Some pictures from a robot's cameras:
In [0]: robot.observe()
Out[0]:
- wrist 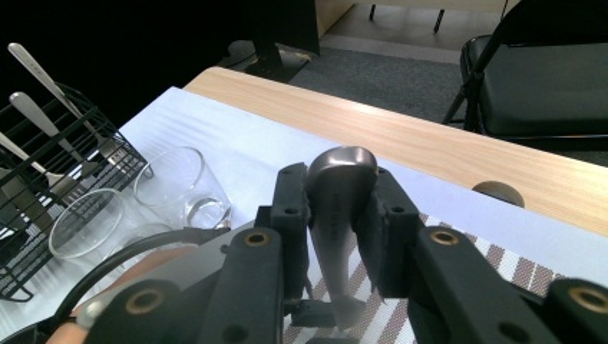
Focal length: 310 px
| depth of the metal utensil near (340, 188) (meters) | 0.094 |
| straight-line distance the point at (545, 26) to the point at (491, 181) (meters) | 0.331 |
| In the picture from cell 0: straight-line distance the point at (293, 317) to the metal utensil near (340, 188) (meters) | 0.168 |
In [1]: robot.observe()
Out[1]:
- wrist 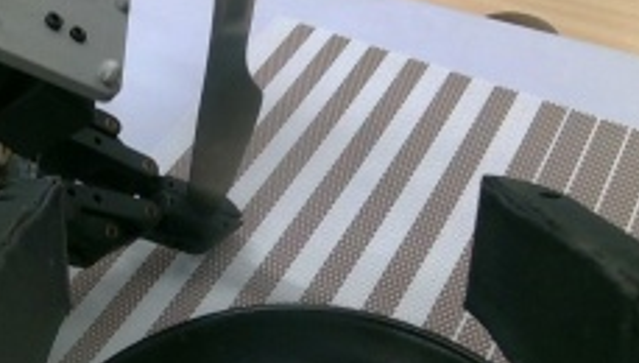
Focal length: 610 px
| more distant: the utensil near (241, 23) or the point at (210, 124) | point at (210, 124) |
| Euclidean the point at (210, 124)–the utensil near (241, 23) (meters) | 0.043 |
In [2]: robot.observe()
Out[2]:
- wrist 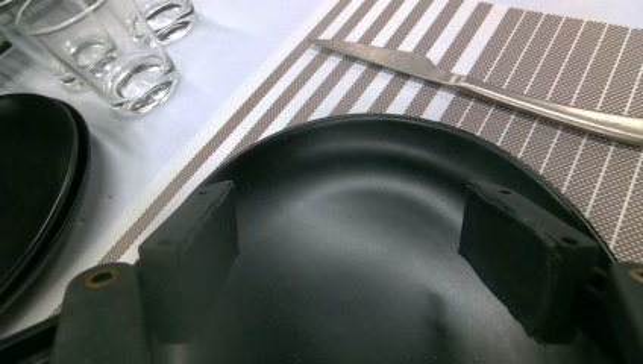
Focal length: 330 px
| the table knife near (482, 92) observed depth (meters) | 0.206 |
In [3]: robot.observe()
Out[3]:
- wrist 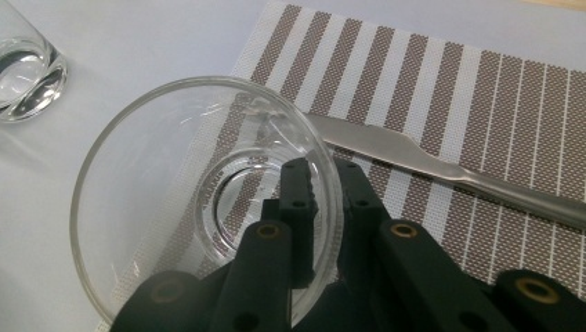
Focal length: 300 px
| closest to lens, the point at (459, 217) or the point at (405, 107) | point at (459, 217) |
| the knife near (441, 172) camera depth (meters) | 0.163 |
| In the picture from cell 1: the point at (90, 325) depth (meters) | 0.240 |
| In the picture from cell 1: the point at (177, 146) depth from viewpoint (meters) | 0.299 |
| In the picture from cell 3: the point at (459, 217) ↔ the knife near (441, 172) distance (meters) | 0.025 |
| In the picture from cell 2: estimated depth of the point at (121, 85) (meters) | 0.278 |
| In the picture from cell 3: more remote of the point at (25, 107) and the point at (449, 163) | point at (25, 107) |
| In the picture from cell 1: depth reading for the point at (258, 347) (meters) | 0.213 |
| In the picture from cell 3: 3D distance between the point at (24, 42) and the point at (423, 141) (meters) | 0.254 |
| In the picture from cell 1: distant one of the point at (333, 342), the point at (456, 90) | point at (456, 90) |
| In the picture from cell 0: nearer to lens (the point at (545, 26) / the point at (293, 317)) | point at (293, 317) |
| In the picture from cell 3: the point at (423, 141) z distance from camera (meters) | 0.173 |
